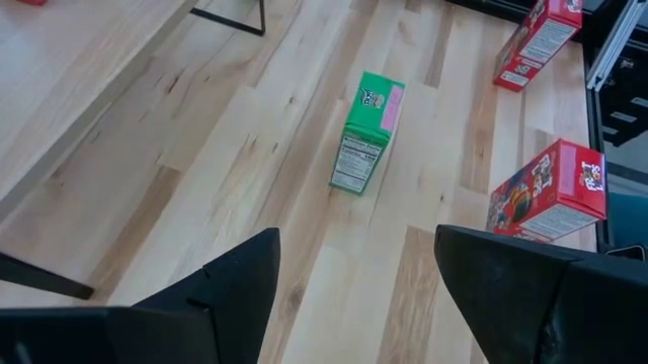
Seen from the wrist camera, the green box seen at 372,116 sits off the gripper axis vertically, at 1.3 centimeters up.
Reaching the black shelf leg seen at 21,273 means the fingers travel 27.4 centimeters left, 11.2 centimeters down and 13.9 centimeters forward.
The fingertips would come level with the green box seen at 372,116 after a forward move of 19.8 centimeters.
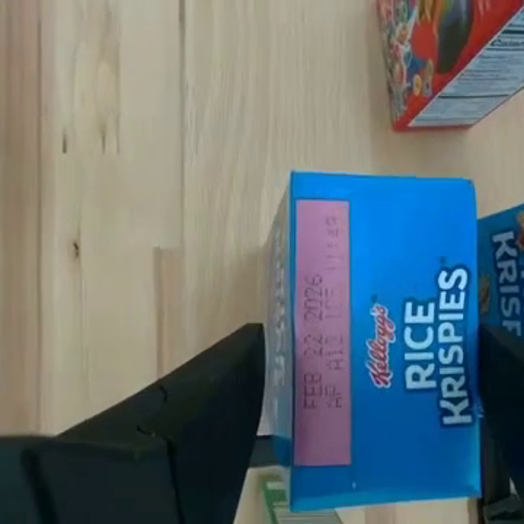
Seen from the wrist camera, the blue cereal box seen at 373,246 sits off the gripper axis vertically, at 2.4 centimeters up.
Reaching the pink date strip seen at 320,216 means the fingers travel 1.2 centimeters left, 3.1 centimeters up and 0.1 centimeters forward.
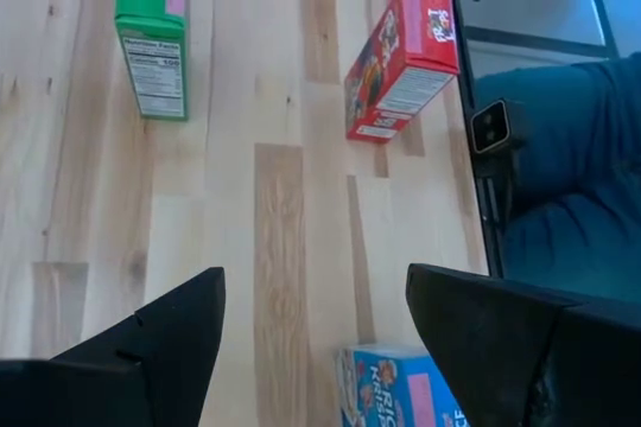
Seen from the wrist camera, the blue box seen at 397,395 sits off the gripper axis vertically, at 11.7 centimeters down.
